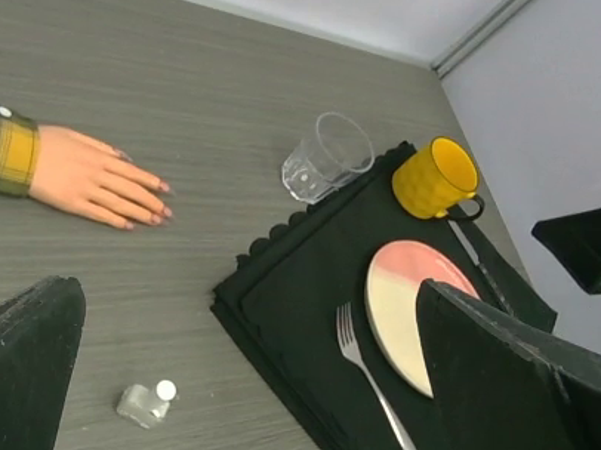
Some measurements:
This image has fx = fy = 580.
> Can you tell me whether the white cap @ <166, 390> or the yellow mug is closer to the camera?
white cap
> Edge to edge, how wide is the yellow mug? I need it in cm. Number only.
11
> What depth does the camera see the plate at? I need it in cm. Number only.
74
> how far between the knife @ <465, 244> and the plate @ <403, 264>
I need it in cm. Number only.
16
